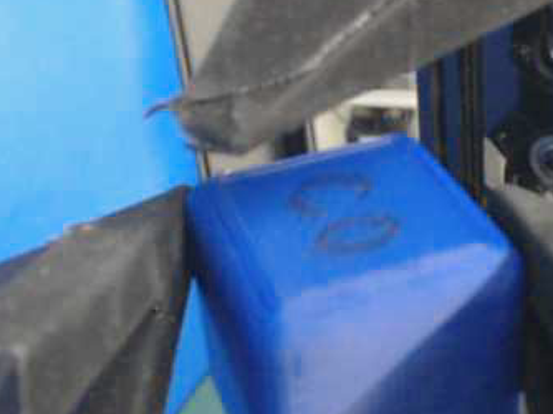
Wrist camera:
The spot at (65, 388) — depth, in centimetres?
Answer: The estimated depth of the spot at (65, 388) from the camera is 10.7cm.
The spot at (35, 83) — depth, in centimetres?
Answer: The estimated depth of the spot at (35, 83) from the camera is 53.2cm.
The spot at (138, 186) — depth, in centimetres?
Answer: The estimated depth of the spot at (138, 186) from the camera is 62.8cm.
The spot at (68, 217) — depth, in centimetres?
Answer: The estimated depth of the spot at (68, 217) from the camera is 57.1cm.
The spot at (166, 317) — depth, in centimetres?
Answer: The estimated depth of the spot at (166, 317) from the camera is 14.7cm.
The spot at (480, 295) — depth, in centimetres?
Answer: The estimated depth of the spot at (480, 295) from the camera is 13.6cm.
